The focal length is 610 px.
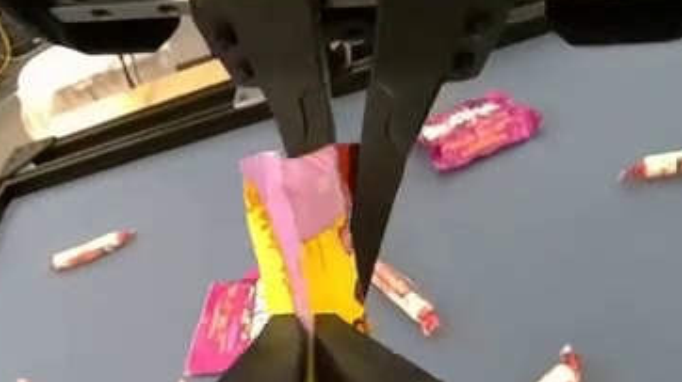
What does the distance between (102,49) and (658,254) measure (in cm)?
29.5

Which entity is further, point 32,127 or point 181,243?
point 32,127

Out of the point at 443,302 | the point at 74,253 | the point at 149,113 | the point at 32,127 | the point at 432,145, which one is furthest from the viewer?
the point at 32,127

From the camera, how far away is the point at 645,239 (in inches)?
13.93

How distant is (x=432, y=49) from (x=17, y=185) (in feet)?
2.023

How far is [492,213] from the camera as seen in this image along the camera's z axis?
40.3 cm

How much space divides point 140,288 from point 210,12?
348 mm

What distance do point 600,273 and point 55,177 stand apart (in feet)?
1.740

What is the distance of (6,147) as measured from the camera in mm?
3137

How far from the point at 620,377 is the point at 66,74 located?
1707mm

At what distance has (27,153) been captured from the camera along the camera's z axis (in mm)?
672

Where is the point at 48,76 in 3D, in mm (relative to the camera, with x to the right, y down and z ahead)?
(-858, -340, 1715)

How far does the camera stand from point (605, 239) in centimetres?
36.1

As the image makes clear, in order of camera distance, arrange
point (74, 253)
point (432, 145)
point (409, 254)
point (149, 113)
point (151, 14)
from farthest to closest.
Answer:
1. point (149, 113)
2. point (74, 253)
3. point (432, 145)
4. point (409, 254)
5. point (151, 14)

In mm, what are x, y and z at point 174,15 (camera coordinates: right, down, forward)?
(-48, -50, 173)

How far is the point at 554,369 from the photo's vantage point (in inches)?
11.72

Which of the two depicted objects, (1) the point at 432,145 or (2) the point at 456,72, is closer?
(2) the point at 456,72

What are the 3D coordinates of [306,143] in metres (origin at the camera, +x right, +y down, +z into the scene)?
(-0.009, -0.011, 0.151)

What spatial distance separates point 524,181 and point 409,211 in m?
0.074

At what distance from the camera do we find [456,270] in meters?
0.375

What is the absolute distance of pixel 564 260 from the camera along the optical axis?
0.357 meters

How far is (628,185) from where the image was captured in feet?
1.274
